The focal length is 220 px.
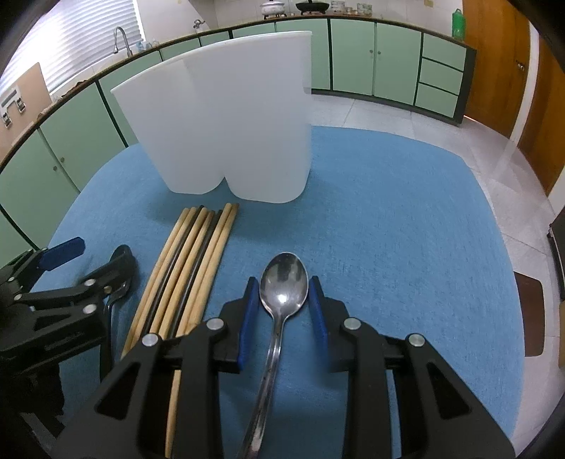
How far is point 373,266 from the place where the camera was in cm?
12.9

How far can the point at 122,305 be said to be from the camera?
125mm

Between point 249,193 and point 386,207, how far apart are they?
0.363 feet

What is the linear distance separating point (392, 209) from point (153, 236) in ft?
0.653

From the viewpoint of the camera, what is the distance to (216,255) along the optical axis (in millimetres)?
139

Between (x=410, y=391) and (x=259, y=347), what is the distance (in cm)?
8.3

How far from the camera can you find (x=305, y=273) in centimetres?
12.6

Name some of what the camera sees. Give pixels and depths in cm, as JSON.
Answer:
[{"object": "white two-compartment holder", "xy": [225, 120], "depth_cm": 12.7}, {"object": "blue mat", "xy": [406, 230], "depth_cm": 14.2}, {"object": "metal spoon", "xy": [282, 282], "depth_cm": 12.1}]

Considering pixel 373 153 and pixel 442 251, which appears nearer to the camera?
pixel 442 251

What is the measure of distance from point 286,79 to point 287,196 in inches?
3.58

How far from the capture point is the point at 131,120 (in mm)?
128

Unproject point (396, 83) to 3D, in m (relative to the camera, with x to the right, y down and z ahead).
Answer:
(0.904, -1.180, 1.264)

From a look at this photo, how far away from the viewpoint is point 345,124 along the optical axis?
1.244 m

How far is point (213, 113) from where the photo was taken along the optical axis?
0.124m

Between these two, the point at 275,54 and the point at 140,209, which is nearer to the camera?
the point at 275,54

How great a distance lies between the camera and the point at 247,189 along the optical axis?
16.9 centimetres

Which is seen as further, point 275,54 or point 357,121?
point 357,121

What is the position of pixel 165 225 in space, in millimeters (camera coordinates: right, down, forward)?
(-104, -5, 170)
